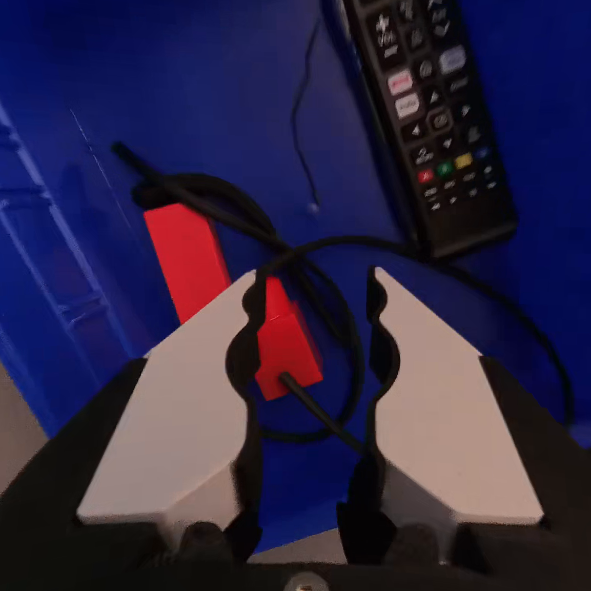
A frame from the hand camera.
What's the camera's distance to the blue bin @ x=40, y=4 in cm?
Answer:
19.8 centimetres
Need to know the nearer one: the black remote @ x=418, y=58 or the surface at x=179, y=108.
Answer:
The black remote @ x=418, y=58
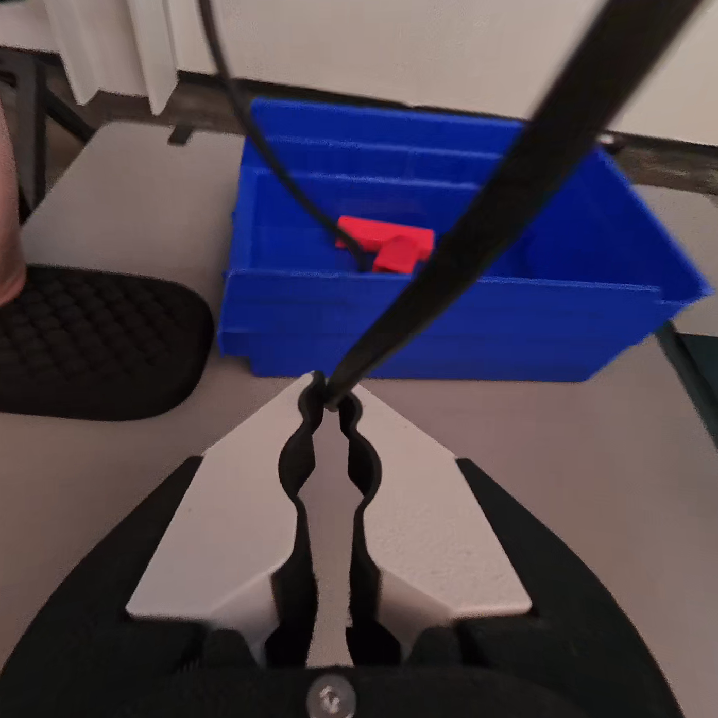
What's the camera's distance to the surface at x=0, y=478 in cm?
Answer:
22.5 centimetres
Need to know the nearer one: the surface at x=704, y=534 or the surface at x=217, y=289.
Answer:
The surface at x=704, y=534
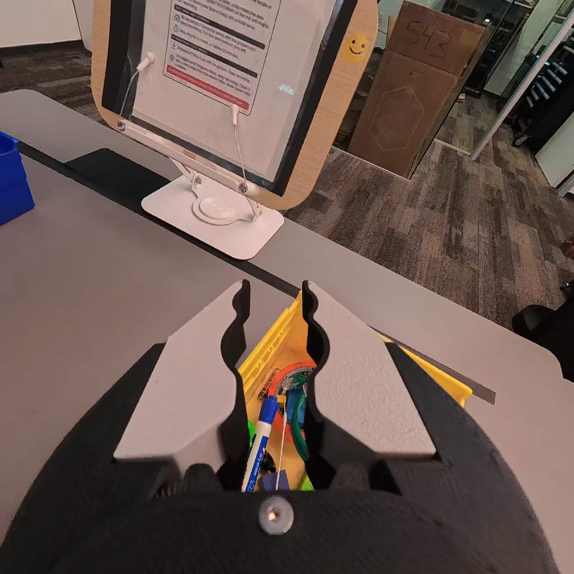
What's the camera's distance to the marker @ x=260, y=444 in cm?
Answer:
28.3 centimetres
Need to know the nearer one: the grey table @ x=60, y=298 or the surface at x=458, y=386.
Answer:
The surface at x=458, y=386
